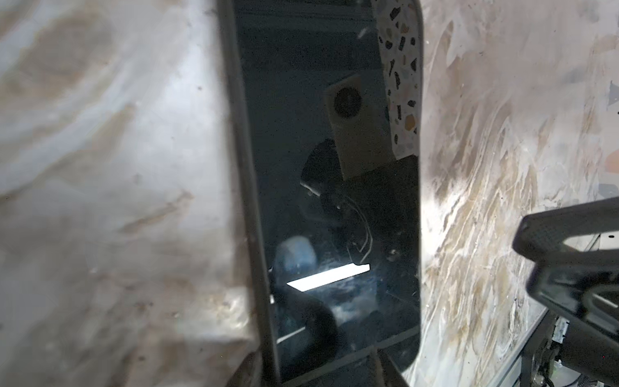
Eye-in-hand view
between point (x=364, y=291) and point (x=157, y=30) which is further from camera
Point (x=364, y=291)

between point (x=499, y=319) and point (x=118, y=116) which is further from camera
Point (x=499, y=319)

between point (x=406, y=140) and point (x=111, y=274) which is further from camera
Point (x=406, y=140)

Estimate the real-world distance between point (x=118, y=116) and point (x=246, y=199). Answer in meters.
Roughly 0.037 m

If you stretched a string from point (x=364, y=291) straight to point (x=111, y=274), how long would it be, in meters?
Roughly 0.086 m

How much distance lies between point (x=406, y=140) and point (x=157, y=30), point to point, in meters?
Roughly 0.093 m

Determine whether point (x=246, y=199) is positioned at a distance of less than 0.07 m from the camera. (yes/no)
No

